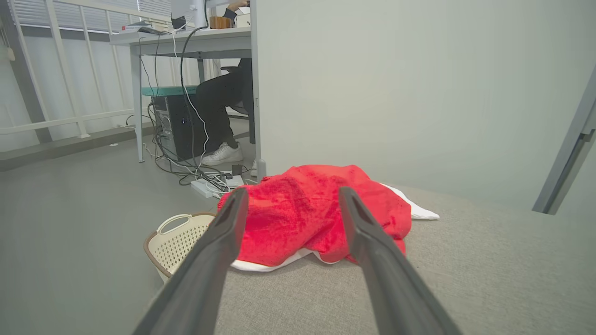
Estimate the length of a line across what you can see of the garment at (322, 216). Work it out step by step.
Real size ≈ 12.3 cm
Endpoints: (319, 165), (326, 262)
Apparent size = √((326 - 319)² + (262 - 165)²) = 97 px
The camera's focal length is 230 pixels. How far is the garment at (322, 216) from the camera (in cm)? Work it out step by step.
Distance = focal length × real size / apparent size = 230 × 12.3 / 97 = 29.2 cm
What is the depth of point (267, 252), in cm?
27.6
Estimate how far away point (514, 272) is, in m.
0.264
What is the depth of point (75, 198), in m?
1.168
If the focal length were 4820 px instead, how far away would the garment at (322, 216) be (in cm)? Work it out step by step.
Distance = focal length × real size / apparent size = 4820 × 12.3 / 97 = 611.2 cm
